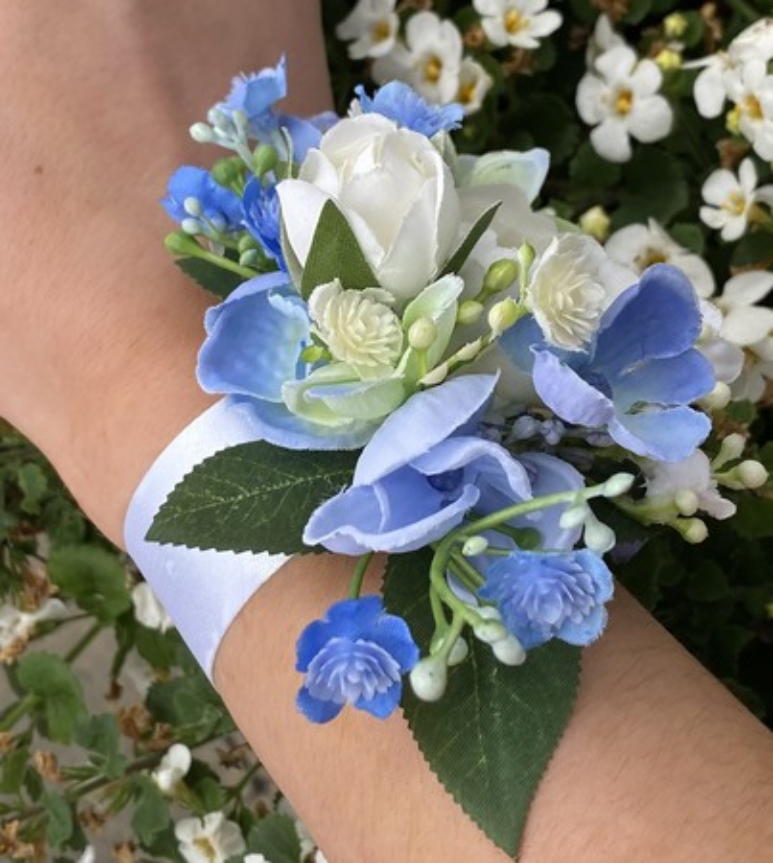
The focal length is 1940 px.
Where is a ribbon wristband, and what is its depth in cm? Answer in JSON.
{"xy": [194, 568], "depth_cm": 34.7}
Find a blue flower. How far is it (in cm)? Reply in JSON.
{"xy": [421, 474], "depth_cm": 30.7}
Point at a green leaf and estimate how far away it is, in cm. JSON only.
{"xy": [484, 714], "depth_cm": 31.1}
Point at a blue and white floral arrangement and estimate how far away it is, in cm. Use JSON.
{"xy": [436, 419], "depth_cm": 29.9}
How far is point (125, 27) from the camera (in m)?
0.466
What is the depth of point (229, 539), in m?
0.317
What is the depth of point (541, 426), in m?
0.315
